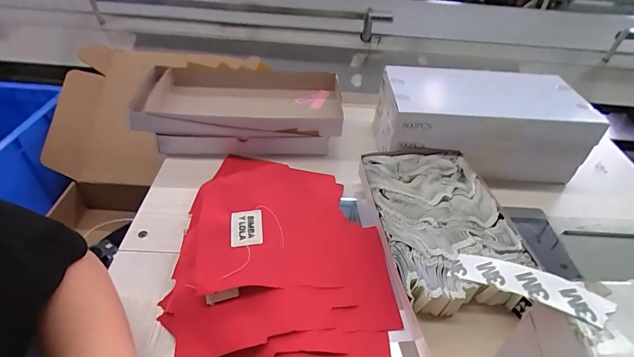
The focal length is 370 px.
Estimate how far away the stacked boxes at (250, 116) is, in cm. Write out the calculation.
Endpoints: (130, 111), (342, 111)
Actual size ≈ 37.7 cm
Size in pixels = 342 − 130 = 212 px
Distance = focal length × actual size / size in pixels = 370 × 37.7 / 212 = 65.8 cm
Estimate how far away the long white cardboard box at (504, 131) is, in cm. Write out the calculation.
Endpoints: (375, 115), (606, 131)
Actual size ≈ 39.1 cm
Size in pixels = √((606 − 375)² + (131 − 115)²) = 232 px
Distance = focal length × actual size / size in pixels = 370 × 39.1 / 232 = 62.4 cm
